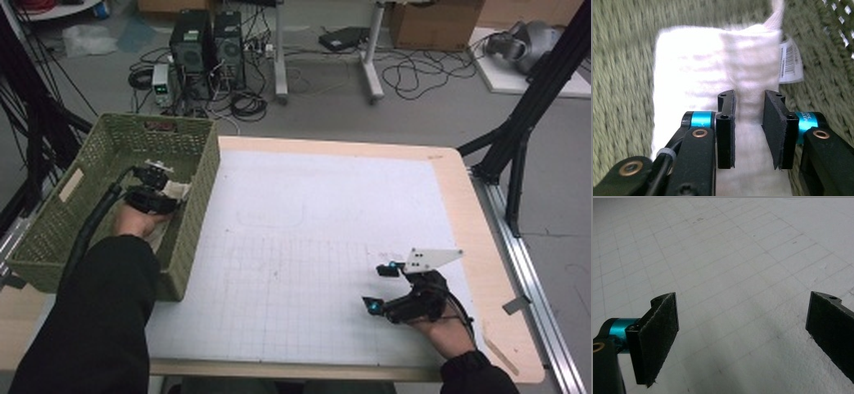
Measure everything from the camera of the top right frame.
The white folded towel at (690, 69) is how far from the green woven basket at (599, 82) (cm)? 7.7 cm
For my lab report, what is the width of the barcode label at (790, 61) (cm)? 1.4 cm
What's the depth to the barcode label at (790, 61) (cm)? 12.8 cm
